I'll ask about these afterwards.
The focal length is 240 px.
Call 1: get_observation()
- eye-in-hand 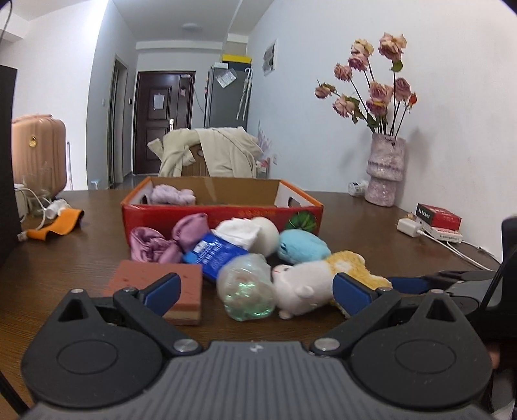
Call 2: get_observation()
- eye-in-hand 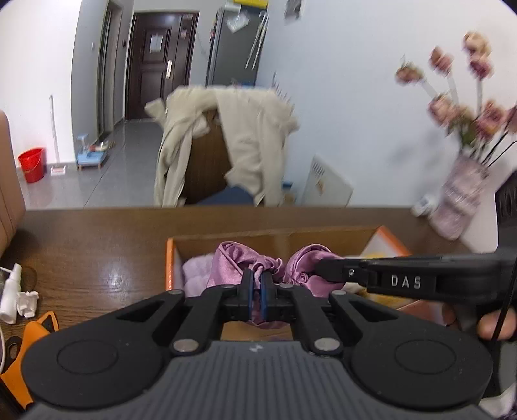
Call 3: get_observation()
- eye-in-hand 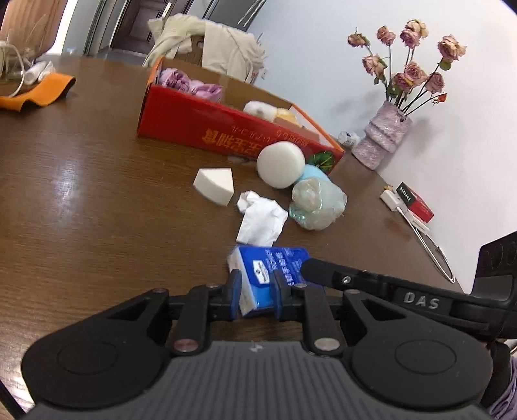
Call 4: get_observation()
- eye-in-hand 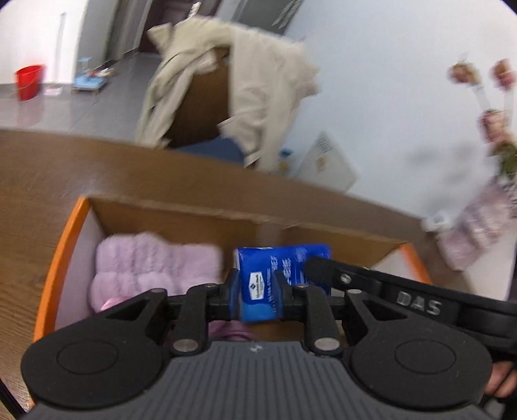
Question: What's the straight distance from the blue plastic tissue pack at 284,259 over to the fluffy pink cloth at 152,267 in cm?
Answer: My estimate is 9.1 centimeters.

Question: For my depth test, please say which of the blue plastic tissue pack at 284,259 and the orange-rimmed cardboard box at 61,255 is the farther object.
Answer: Looks like the blue plastic tissue pack.

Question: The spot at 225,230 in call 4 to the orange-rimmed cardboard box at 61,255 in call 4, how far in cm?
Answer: Best guess: 12.1 centimeters.

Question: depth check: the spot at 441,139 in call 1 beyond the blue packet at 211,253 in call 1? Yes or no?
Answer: Yes

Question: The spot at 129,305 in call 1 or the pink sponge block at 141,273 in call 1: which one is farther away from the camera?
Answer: Farther: the pink sponge block at 141,273 in call 1

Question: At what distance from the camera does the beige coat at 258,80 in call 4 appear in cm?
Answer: The depth is 70.2 centimeters.

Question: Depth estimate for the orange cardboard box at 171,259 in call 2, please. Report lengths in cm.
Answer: That's 24.1 centimeters.

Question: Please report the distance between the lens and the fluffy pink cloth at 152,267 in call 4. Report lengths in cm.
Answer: It's 14.8 centimeters away.

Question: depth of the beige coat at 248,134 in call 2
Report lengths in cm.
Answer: That's 89.9 centimeters.

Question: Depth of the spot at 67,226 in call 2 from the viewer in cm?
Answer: Looks like 33.7 centimeters.

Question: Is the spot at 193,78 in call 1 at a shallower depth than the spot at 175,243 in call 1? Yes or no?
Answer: No

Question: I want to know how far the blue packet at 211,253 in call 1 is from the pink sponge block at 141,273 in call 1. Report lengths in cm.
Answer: Straight line: 9.2 centimeters.

